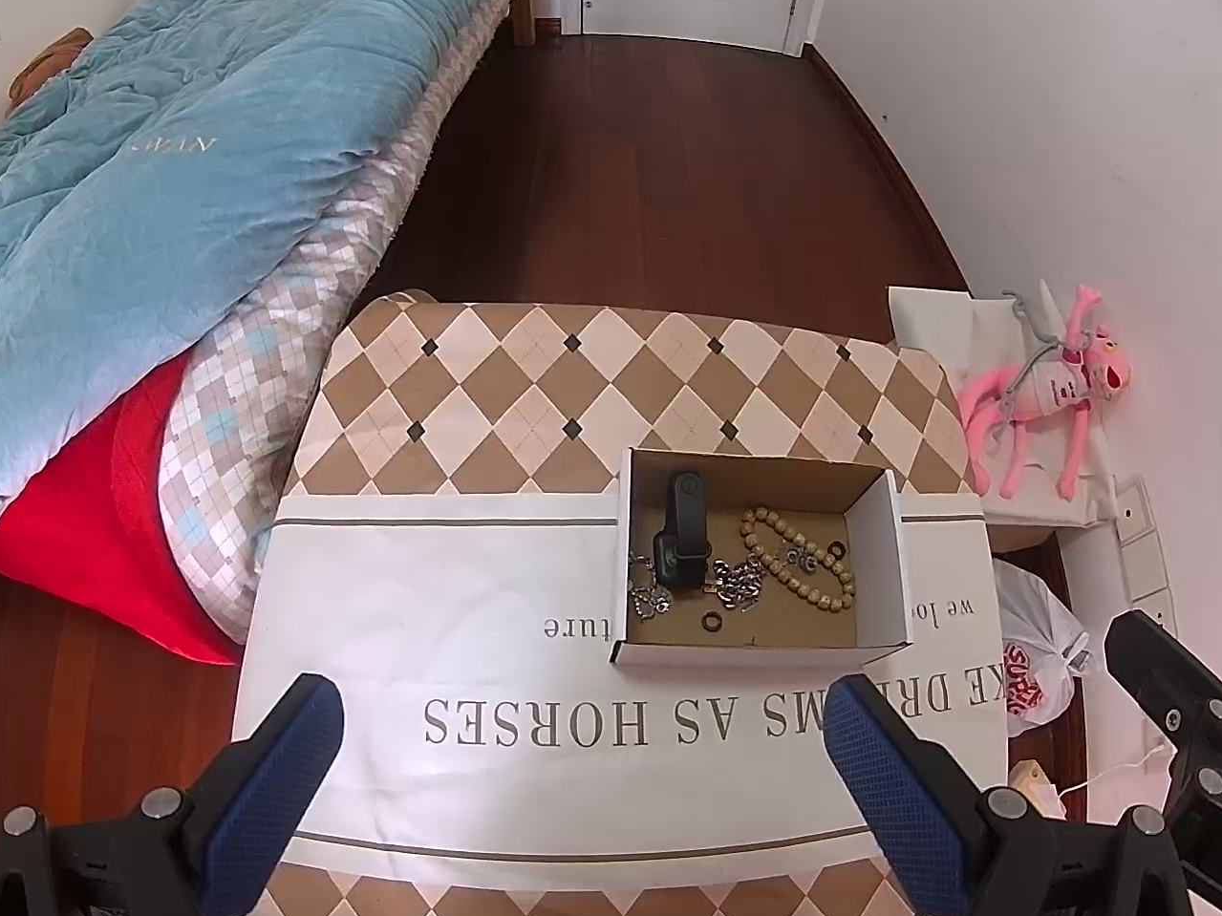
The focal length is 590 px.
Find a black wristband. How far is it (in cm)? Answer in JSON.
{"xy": [683, 544], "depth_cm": 35.5}
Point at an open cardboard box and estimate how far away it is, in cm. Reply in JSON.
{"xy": [760, 562], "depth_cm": 39.5}
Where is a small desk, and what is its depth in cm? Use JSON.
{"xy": [481, 605], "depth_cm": 38.8}
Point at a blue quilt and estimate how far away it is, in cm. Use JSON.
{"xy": [156, 203], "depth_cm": 35.2}
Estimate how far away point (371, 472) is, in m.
0.43
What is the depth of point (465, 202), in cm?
123.3
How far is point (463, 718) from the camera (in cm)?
35.6
